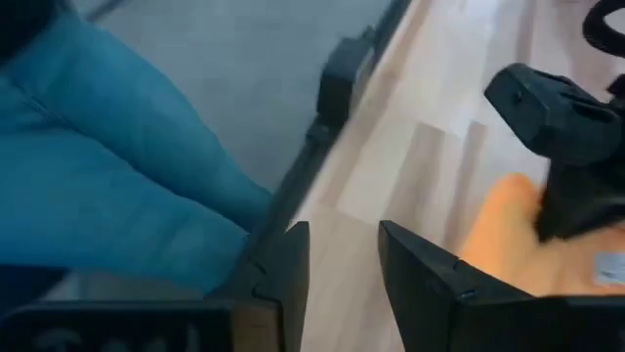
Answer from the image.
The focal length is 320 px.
**Question:** How much further from the lens than the point at (335, 74) is the point at (517, 148)?
A. 58 millimetres
B. 32 millimetres
C. 194 millimetres
D. 106 millimetres
**Answer:** A. 58 millimetres

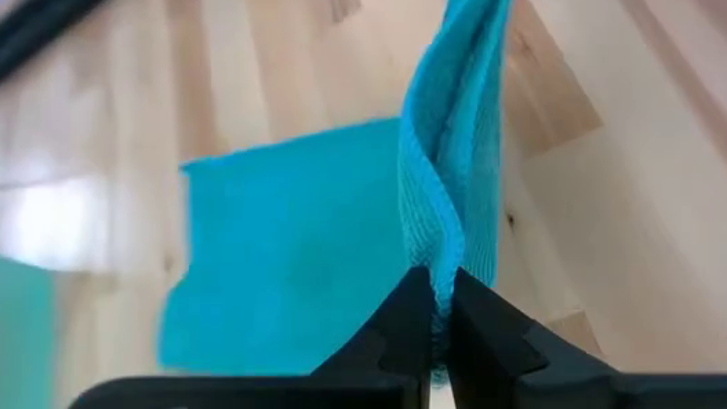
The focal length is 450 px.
**Question:** How much further from the lens than the point at (585, 341) is the point at (538, 138)?
A. 22 millimetres
B. 58 millimetres
C. 36 millimetres
**Answer:** C. 36 millimetres

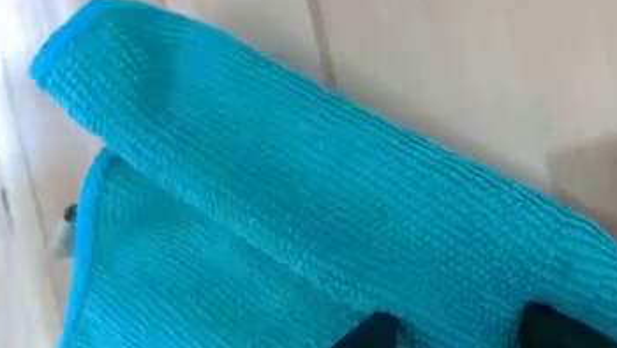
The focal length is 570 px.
**Question:** How much further from the lens than the point at (563, 322) is the point at (118, 251)?
A. 156 millimetres
B. 280 millimetres
C. 48 millimetres
D. 86 millimetres
**Answer:** C. 48 millimetres

